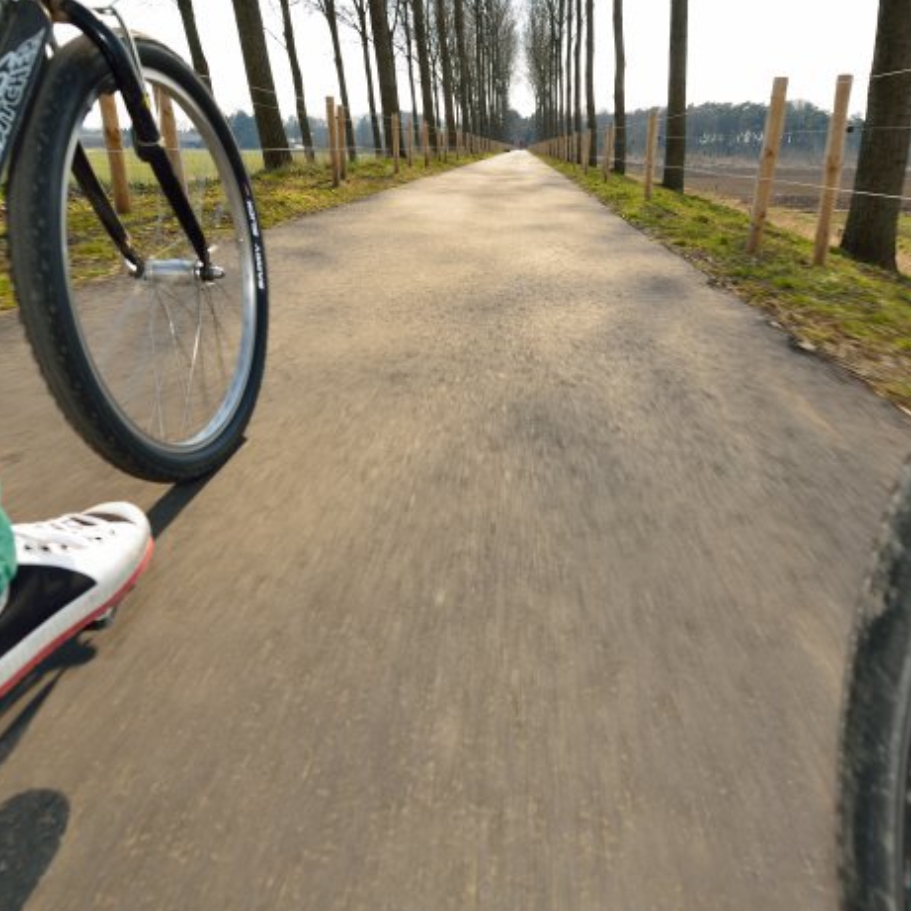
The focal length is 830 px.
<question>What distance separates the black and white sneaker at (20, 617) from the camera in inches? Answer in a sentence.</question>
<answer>The black and white sneaker at (20, 617) has a depth from the camera of 28.1 inches.</answer>
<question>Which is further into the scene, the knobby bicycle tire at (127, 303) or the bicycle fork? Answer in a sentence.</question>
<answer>Between the knobby bicycle tire at (127, 303) and the bicycle fork, the object deeper in the scene is the knobby bicycle tire.</answer>
